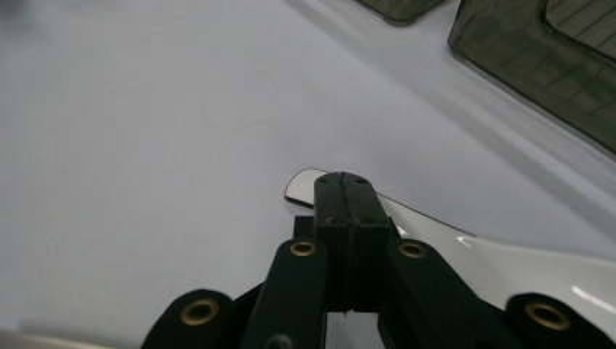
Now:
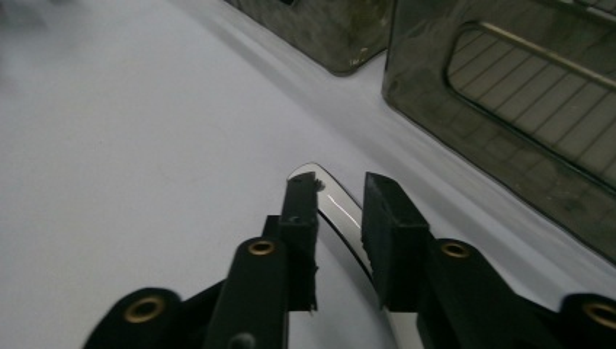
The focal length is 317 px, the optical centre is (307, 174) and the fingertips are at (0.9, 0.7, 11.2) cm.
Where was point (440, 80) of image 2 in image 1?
[535, 15]
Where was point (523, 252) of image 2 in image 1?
out of view
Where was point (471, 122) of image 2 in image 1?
[562, 66]
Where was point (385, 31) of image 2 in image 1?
out of view
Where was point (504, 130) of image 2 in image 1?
[607, 68]
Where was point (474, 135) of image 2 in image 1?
[560, 84]
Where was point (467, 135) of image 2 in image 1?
[551, 85]
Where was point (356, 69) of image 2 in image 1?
[417, 18]
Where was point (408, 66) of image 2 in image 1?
[493, 2]
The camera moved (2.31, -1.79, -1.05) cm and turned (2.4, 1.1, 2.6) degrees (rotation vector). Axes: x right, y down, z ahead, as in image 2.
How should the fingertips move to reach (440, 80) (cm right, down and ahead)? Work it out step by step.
Same point in image 1: (535, 15)
Lens distortion: small
With the camera's turn undone = (535, 15) rotated by (-2.4, -1.1, -2.6) degrees = (515, 24)
Disparity in x = 515 - 440 = 75 px
Pixels from centre = 515 - 307 = 208 px
Depth = (focal length * move right - pixels from centre * move ahead) / disparity = (317 * 2.31 - 208 * (-1.05)) / 75 = (732.27 - (-218.4)) / 75 = 950.67 / 75 = 12.7 cm
Right of the camera = (x - centre x) * depth / focal length = (440 - 307) * 12.7 / 317 = 5.3 cm
Down from the camera = (y - centre y) * depth / focal length = (80 - 174) * 12.7 / 317 = -3.8 cm
Offset = (right, down, depth) - fingertips = (5.3, -3.8, 12.7) - (0.9, 0.7, 11.2) = (4.4, -4.5, 1.5) cm
Would the fingertips close on that exact spot? no
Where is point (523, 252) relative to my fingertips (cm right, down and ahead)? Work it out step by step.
Same point in image 1: out of view, so can't triangulate
Estimated depth ≈ 12.2 cm
Right of the camera = (x - centre x) * depth / focal length = (523 - 307) * 12.2 / 317 = 8.3 cm
Down from the camera = (y - centre y) * depth / focal length = (252 - 174) * 12.2 / 317 = 3.0 cm
Offset = (right, down, depth) - fingertips = (8.3, 3.0, 12.2) - (0.9, 0.7, 11.2) = (7.4, 2.3, 1.0) cm
Would the fingertips close on that exact spot? no
